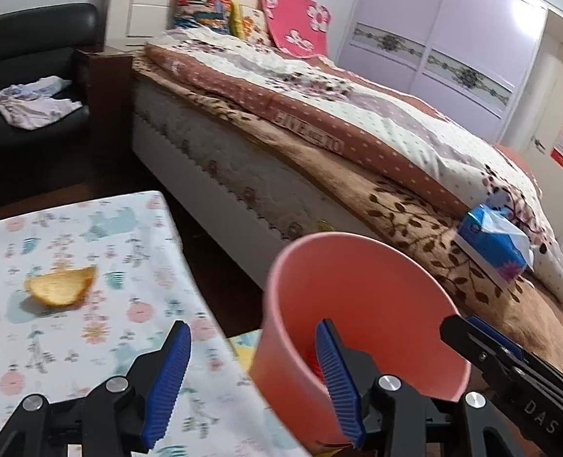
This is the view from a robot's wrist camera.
### Compare the depth of the surface at (471, 450) and the surface at (54, 200); which is closer to the camera?
surface at (471, 450)

### The surface at (145, 203) to the surface at (341, 19), how far? Use millimeters. Leave out the unit.
3037

### Based on this photo, what's the distance between the surface at (114, 14) and the surface at (471, 450)? Use millimeters. Leave out the unit.
1860

